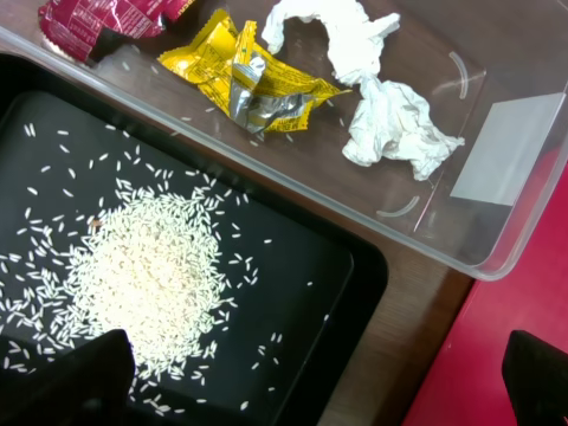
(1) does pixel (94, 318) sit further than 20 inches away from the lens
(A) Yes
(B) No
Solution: B
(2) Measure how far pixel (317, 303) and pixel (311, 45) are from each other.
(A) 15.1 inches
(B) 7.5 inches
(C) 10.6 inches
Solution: B
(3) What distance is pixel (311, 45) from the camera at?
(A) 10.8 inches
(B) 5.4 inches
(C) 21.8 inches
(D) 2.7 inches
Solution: A
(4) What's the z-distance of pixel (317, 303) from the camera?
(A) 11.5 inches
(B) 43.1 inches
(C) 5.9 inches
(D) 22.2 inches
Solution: A
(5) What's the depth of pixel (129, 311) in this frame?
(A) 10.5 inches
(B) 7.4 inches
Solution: A
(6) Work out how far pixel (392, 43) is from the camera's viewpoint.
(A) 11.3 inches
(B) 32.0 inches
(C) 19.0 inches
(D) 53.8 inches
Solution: A
